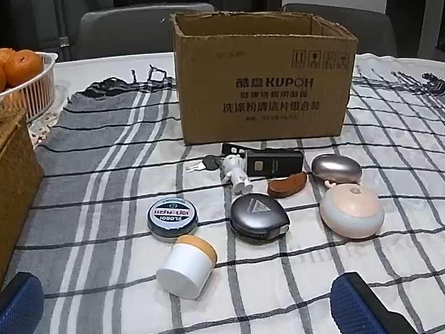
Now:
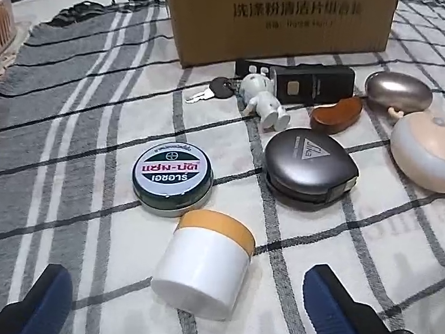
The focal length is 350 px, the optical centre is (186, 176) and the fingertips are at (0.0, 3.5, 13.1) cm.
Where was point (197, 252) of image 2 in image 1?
[185, 257]
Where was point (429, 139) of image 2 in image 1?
[348, 202]
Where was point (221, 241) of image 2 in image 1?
[199, 253]
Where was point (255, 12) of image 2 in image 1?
[238, 109]
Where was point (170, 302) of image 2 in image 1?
[166, 288]
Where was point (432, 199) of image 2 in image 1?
[346, 242]
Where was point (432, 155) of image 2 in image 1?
[344, 213]
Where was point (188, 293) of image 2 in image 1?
[179, 279]
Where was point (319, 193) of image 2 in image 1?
[261, 233]
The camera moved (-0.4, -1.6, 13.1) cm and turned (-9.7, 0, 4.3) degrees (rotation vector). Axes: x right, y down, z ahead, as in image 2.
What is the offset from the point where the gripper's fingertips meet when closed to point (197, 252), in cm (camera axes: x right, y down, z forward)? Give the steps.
Same point in image 1: (185, 257)
Lens distortion: small
Without the rotation = (185, 257) rotated by (9.7, 0, -4.3) degrees = (189, 196)
Parallax in y = 196 - 252 = -56 px
Pixels from centre = 196 - 176 = 20 px
Depth = (focal length * move down - pixels from centre * move ahead) / parallax = (350 * (-1.6) - 20 * 13.1) / (-56) = (-560 - 262) / (-56) = -822 / (-56) = 14.7 cm
Right of the camera = (x - centre x) * depth / focal length = (197 - 186) * 14.7 / 350 = 0.5 cm
Down from the camera = (y - centre y) * depth / focal length = (252 - 176) * 14.7 / 350 = 3.2 cm
From the fingertips = (right, down, depth) - fingertips = (0.5, 3.2, 14.7) - (0.0, 3.5, 13.1) = (0.5, -0.3, 1.6) cm
Would closing now pinch that exact spot? no
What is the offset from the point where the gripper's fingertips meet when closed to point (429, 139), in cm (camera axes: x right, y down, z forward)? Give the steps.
Same point in image 1: (348, 202)
Lens distortion: too large to triangulate
Depth ~ 18.8 cm
Right of the camera ~ 16.0 cm
Down from the camera ~ -2.4 cm
From the fingertips = (right, down, depth) - fingertips = (16.0, -2.4, 18.8) - (0.0, 3.5, 13.1) = (16.0, -5.9, 5.7) cm
Would closing now pinch that exact spot? no
